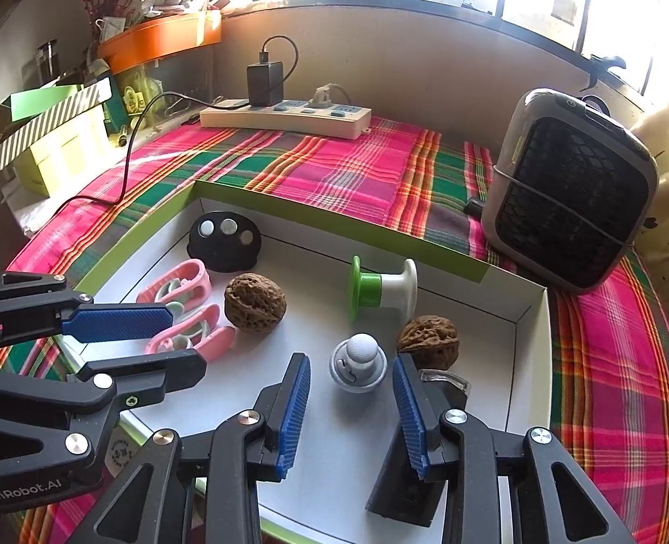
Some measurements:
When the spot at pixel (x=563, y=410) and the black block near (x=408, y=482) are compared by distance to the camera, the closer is the black block near (x=408, y=482).
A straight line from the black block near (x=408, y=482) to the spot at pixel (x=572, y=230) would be 17.7 centimetres long.
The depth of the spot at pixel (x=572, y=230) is 14.2 centimetres.
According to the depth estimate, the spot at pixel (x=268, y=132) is 34.5 centimetres from the camera.
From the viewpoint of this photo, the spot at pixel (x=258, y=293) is 13.1 centimetres away.
